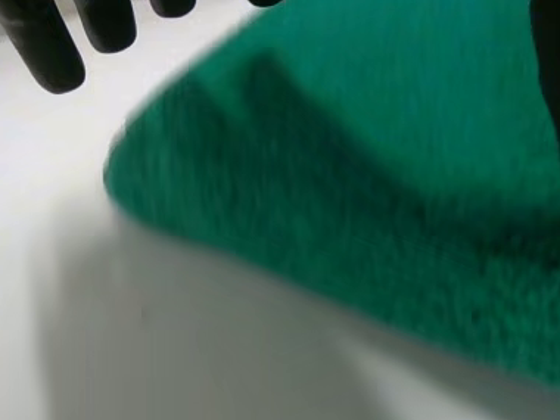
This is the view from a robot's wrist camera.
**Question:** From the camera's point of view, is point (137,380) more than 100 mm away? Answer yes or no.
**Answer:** Yes.

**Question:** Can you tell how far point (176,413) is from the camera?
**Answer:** Approx. 191 mm.

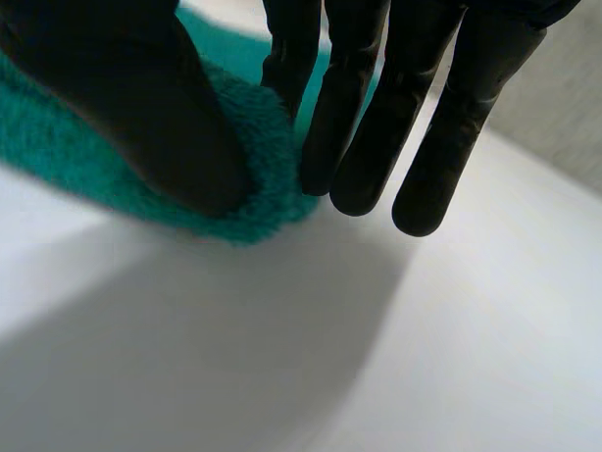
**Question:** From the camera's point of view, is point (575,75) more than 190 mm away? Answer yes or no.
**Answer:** Yes.

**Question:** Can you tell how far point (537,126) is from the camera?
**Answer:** Approx. 514 mm.

